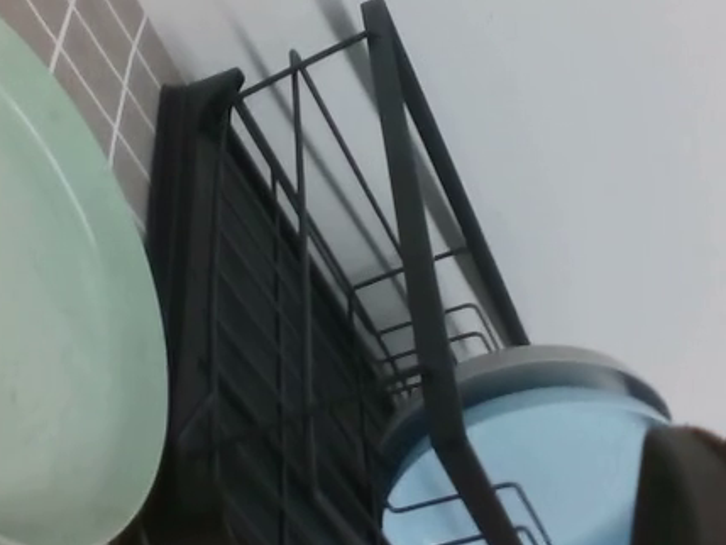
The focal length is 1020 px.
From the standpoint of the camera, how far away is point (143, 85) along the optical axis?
558mm

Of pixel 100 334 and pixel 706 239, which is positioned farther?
pixel 706 239

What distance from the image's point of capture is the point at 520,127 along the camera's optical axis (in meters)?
0.590

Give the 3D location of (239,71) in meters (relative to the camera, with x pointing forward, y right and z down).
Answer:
(0.572, -0.069, -0.113)

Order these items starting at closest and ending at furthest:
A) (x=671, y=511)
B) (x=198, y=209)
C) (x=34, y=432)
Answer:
(x=671, y=511) → (x=34, y=432) → (x=198, y=209)

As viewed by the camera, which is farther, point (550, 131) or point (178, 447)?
point (550, 131)

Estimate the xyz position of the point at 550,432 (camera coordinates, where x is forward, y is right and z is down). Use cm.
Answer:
(55.7, 10.0, 8.6)

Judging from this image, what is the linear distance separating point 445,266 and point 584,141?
0.117m

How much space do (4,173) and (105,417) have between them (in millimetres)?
102

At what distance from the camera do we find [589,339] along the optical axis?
67.1 cm

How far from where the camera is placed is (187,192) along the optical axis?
1.696 ft

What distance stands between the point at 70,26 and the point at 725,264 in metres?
0.407

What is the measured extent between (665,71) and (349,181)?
0.633 ft

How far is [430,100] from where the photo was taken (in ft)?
1.911

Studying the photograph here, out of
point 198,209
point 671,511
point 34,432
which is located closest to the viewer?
point 671,511

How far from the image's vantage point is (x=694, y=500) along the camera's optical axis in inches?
3.75

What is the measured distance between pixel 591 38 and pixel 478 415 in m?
0.213

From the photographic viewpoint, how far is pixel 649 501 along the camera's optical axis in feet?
0.367

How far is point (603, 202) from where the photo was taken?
613 mm

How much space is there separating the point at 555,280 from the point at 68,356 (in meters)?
0.341

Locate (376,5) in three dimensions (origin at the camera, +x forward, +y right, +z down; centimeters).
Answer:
(55.4, 0.7, -14.4)

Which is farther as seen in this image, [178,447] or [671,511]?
[178,447]

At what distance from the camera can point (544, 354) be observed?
56.3 centimetres
